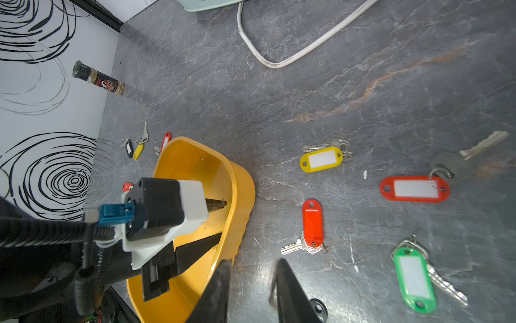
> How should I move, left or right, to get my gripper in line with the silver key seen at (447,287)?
The answer is right.
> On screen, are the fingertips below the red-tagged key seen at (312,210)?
Yes.
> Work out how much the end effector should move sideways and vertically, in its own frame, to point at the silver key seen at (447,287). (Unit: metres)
Move the gripper 0.160 metres right and 0.066 metres down.
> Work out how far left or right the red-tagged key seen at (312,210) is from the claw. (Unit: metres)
0.068 metres right, roughly.
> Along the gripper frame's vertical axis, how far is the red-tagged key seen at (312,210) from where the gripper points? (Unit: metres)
Move the gripper 0.055 metres down.
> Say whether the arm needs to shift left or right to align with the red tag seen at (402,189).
Easy: right.
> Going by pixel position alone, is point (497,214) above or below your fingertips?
In the 2D image, point (497,214) is above the fingertips.
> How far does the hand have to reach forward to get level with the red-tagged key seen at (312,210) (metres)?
0.103 metres forward.
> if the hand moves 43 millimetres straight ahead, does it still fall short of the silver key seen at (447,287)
no
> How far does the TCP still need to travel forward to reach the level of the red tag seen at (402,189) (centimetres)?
Close to 8.0 centimetres.
